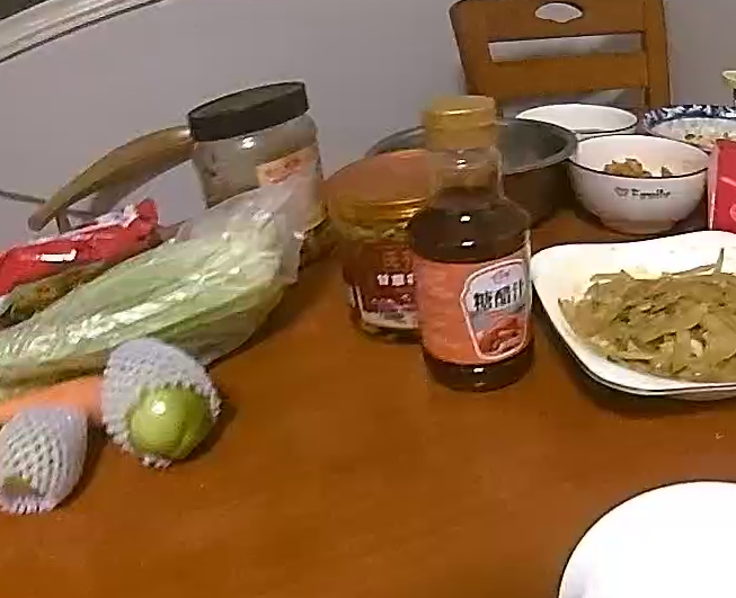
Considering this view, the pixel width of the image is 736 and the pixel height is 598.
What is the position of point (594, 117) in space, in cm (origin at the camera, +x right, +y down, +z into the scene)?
(20.5, -18.3, 62.6)

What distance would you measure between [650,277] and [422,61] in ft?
3.555

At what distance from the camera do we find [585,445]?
317 mm

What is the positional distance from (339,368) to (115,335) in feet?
0.444

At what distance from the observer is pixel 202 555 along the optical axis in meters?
0.300

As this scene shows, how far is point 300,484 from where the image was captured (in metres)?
0.330

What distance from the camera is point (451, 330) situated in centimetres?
35.0

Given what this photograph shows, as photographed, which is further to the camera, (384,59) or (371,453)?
(384,59)

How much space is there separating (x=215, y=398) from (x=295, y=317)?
0.125 metres

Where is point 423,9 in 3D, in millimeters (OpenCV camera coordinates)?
(85, -603, 1337)

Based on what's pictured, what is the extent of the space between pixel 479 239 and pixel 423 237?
2.8 cm

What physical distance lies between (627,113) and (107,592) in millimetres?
584

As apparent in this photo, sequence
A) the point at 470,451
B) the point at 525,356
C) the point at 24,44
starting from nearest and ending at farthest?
the point at 470,451 < the point at 525,356 < the point at 24,44

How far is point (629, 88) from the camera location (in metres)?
1.227

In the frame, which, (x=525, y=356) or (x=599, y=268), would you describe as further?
(x=599, y=268)

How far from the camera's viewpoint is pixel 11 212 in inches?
49.81

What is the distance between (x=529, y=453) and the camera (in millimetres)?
320

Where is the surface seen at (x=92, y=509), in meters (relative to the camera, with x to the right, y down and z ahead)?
(-0.153, 0.104, 0.345)

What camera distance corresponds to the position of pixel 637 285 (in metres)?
0.398

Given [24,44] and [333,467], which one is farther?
[24,44]

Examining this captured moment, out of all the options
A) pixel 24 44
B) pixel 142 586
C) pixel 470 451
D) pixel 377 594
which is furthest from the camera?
pixel 24 44

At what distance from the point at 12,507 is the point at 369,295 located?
243 millimetres

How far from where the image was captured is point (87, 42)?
3.875ft
